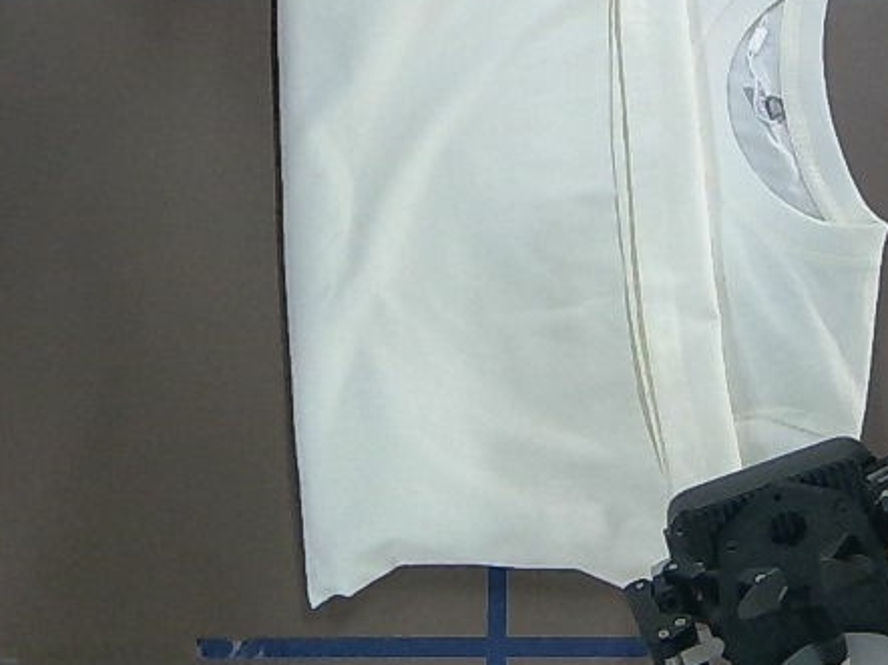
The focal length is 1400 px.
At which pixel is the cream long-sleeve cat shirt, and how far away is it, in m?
(583, 250), 0.826 m
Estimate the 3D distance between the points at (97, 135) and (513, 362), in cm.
29.3
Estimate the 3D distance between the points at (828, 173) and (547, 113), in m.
0.175
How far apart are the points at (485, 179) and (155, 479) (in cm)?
25.4
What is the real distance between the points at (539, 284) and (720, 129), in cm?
14.7
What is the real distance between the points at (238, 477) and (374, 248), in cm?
14.9
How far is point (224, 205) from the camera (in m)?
0.849
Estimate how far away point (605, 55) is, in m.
0.877
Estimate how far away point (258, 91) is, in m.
0.867
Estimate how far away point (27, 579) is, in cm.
76.6
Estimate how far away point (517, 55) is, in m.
0.866
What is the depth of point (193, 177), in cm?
85.4
